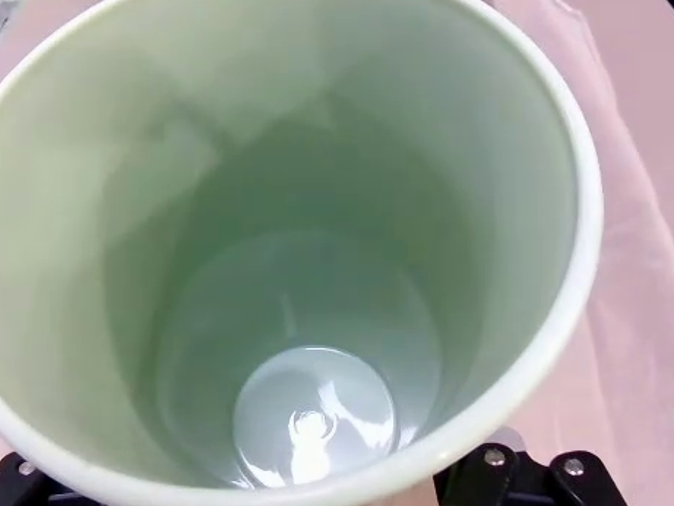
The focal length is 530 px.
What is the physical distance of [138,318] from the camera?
0.137 meters

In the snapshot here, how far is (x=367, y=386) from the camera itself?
0.183 meters

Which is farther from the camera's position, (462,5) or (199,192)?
(199,192)

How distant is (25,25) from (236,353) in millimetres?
410

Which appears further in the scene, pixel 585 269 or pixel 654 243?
pixel 654 243

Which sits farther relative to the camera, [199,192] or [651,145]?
[651,145]

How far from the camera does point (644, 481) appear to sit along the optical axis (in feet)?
0.564

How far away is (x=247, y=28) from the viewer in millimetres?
114

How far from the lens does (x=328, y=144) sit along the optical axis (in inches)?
5.36

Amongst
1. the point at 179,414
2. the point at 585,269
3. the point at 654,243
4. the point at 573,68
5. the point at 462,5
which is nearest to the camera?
the point at 585,269

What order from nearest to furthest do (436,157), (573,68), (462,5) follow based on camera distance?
1. (462,5)
2. (436,157)
3. (573,68)

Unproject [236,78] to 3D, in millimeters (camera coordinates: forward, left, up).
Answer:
(121, 24, 42)

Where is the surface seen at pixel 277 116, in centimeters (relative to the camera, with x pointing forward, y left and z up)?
(13.0, 1.5, 3.5)

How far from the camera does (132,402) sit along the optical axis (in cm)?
12.5

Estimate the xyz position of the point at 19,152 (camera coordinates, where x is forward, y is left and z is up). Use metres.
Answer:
(0.093, 0.064, 0.020)

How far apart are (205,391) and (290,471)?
0.040 metres

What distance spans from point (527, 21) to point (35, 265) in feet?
1.015

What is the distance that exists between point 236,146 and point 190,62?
0.027 m

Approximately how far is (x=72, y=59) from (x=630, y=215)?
234 mm

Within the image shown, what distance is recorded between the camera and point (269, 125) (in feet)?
0.433

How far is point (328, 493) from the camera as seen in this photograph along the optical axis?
2.16 inches

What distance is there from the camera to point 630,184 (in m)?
0.230

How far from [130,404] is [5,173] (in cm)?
6.6
